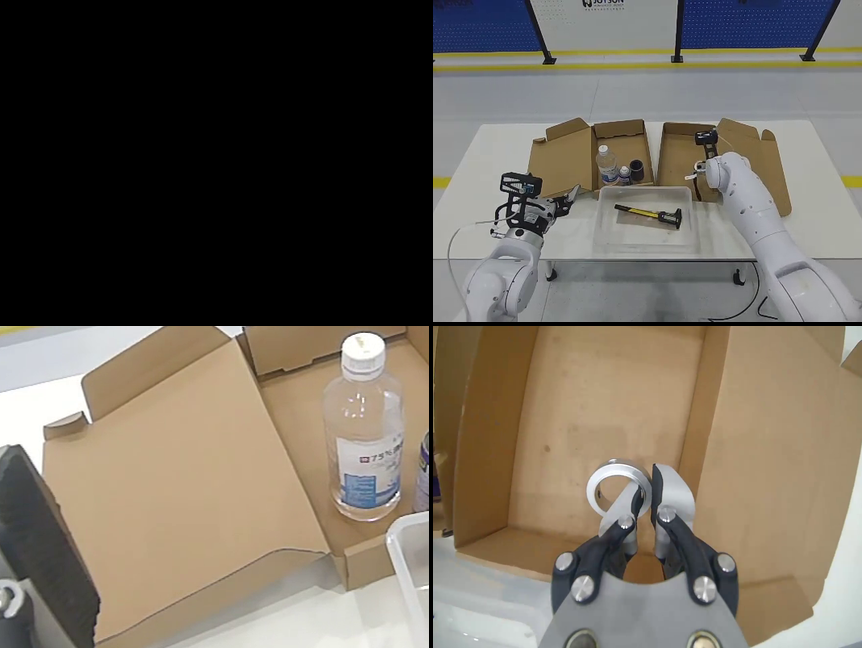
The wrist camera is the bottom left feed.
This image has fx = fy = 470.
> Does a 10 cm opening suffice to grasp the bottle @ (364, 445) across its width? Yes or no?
yes
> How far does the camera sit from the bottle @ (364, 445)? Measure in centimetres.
37 cm
